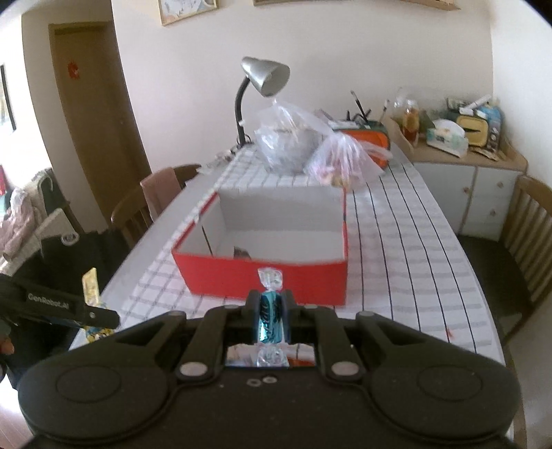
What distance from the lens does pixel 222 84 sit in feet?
3.313

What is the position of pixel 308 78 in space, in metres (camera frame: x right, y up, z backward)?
(0.155, 0.670, -0.948)

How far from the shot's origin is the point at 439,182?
78.5 cm

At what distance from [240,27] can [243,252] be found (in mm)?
996

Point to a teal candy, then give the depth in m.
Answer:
(271, 316), 0.113 m

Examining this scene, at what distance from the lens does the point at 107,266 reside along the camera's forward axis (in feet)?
2.487

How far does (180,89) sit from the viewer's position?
104.0cm

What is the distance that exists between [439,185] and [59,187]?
243.9 centimetres

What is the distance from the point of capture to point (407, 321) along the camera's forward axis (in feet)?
1.133

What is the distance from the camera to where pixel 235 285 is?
40.9cm

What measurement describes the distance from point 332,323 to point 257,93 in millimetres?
1156

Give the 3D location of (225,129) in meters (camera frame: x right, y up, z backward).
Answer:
(-0.225, 0.507, -1.147)

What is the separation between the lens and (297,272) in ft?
1.150

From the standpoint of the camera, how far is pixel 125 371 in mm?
50

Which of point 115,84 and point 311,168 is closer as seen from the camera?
point 311,168

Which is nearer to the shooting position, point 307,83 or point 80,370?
point 80,370

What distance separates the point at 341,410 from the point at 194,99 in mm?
1291

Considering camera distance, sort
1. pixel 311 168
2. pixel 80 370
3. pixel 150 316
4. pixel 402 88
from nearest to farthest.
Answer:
1. pixel 80 370
2. pixel 150 316
3. pixel 311 168
4. pixel 402 88
